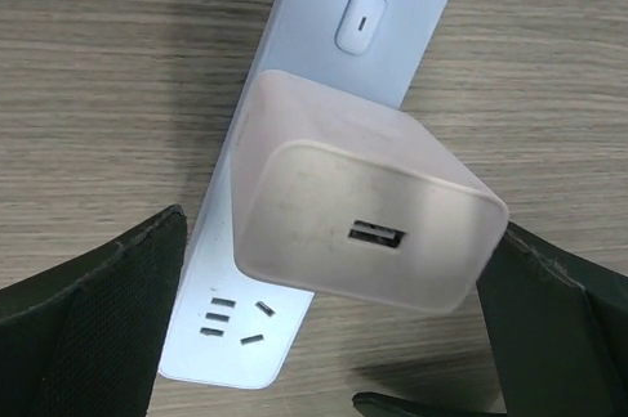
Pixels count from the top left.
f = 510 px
jaw tip to the socket strip at (234, 324) distance: 55 millimetres
the plug at (355, 206) side-to-side offset: right by 5 millimetres
